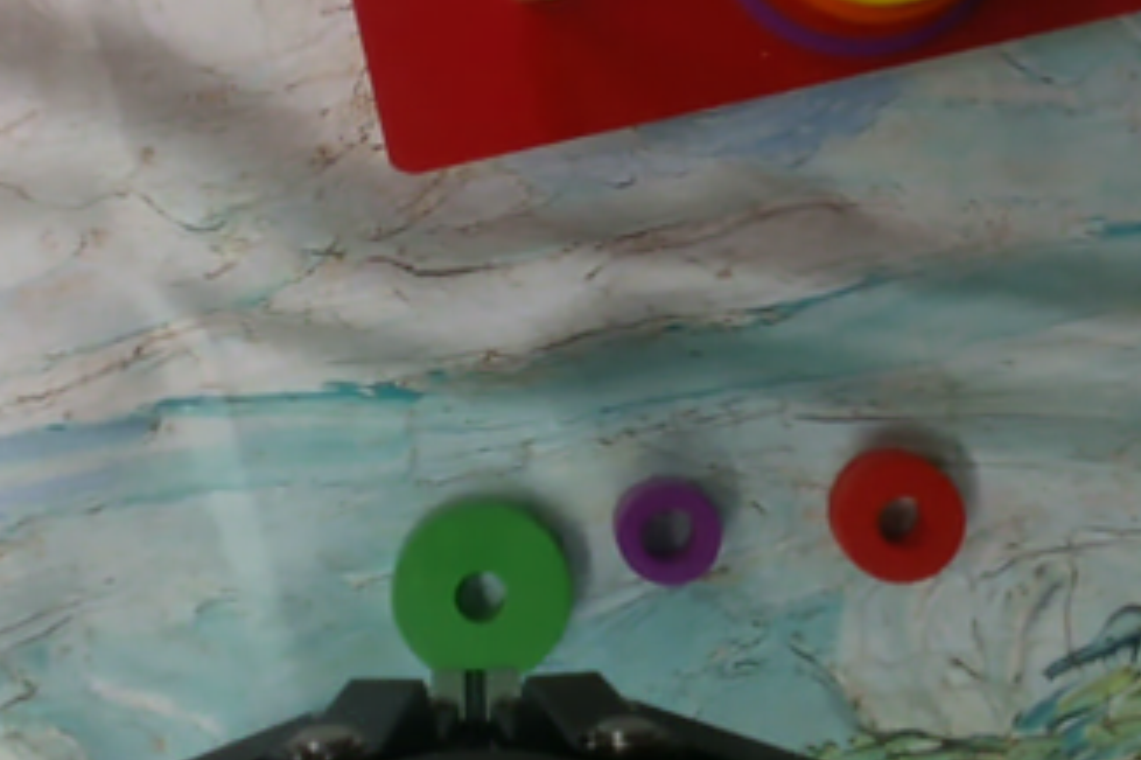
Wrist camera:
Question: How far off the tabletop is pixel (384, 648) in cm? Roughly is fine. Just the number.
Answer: 0

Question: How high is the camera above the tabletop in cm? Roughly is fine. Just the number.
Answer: 29

